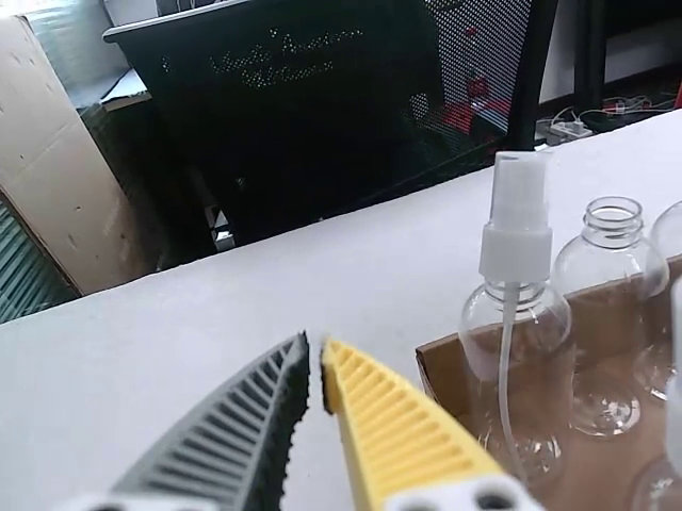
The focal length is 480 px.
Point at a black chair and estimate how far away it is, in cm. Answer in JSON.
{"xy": [320, 106], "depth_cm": 59.4}
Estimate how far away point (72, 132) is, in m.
1.25
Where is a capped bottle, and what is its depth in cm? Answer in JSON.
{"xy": [514, 320], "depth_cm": 17.5}
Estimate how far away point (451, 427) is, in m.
0.10
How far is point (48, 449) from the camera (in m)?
0.32
